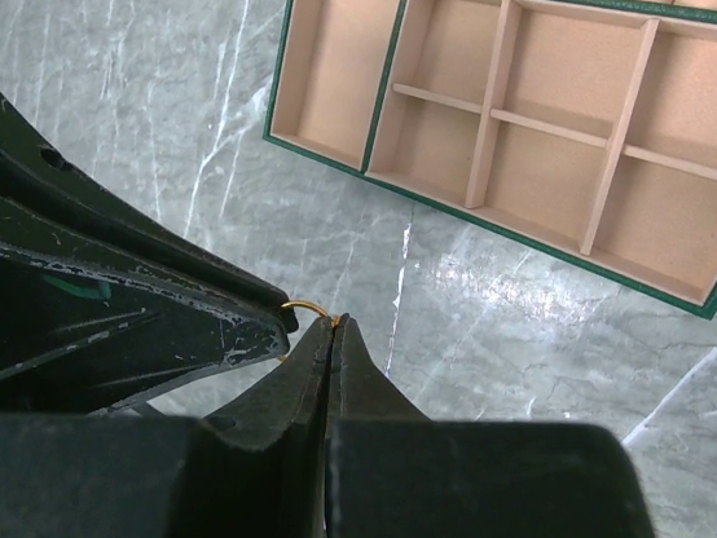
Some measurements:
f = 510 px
Measured from the camera, the point at 649,298 is 198 mm away.
Seen from the camera, the point at 45,331 lies at a depth of 132 mm.
The range from the camera to the point at 586,21 is 188 mm.
The depth of the point at 379,281 is 271 mm.
Of the point at 520,274 and the point at 159,279, nearest the camera position is the point at 159,279.
